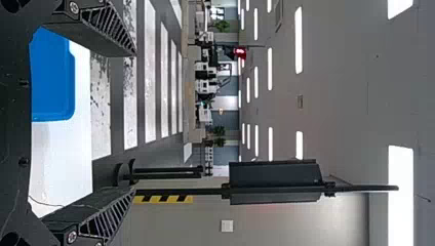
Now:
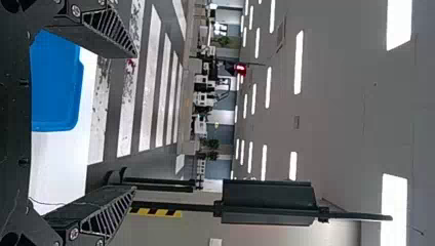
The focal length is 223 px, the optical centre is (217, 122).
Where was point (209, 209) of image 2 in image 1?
[217, 192]
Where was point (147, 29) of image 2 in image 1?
[141, 19]
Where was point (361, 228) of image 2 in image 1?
[369, 200]
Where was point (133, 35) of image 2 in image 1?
[128, 26]
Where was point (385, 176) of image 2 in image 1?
[391, 148]
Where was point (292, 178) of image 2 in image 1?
[299, 158]
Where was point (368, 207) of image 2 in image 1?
[376, 179]
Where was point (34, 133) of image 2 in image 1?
[34, 126]
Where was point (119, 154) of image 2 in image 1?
[126, 146]
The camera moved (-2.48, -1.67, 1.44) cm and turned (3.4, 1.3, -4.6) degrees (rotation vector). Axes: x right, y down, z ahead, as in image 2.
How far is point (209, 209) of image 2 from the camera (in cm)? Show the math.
Same point in image 1: (217, 192)
Lens distortion: small
Without the rotation = (217, 192) rotated by (-3.4, -1.3, 4.6) degrees = (206, 206)
Parallax in x = 206 - 209 = -3 px, too small to triangulate
Depth ≈ 157.3 cm
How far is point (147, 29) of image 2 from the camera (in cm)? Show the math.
Same point in image 1: (141, 19)
Lens distortion: small
Without the rotation = (141, 19) rotated by (-3.4, -1.3, 4.6) degrees = (145, 28)
Parallax in x = 145 - 147 = -2 px, too small to triangulate
Depth ≈ 315.6 cm
